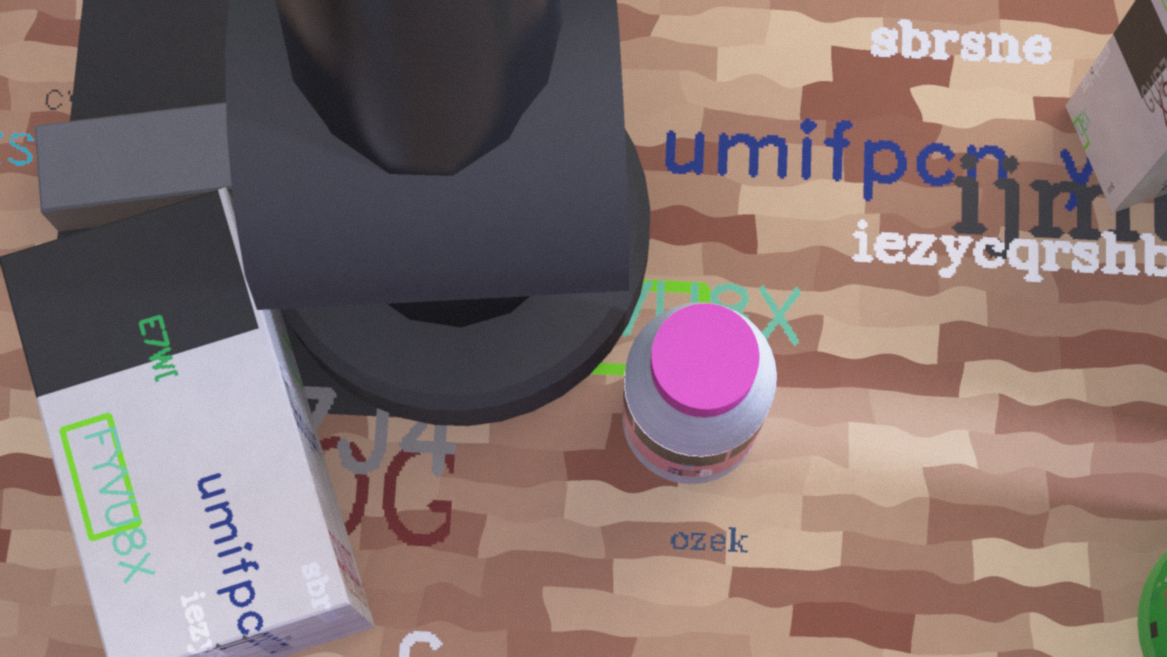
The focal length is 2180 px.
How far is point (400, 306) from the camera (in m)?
0.65
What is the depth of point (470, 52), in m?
0.51
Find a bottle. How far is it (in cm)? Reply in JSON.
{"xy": [697, 392], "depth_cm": 60.1}
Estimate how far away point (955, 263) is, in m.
0.70
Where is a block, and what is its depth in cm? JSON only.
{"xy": [129, 163], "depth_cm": 68.5}
